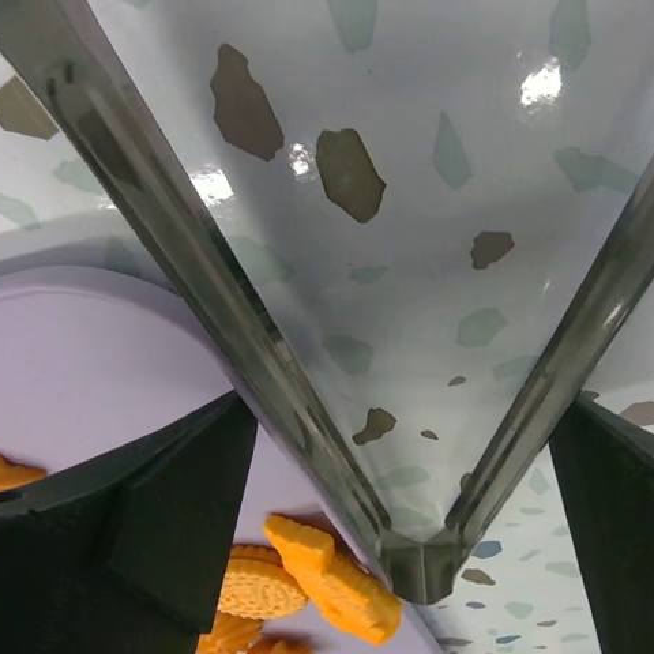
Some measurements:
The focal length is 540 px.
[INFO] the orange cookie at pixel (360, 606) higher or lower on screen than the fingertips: lower
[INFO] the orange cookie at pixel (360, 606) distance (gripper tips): 87 mm
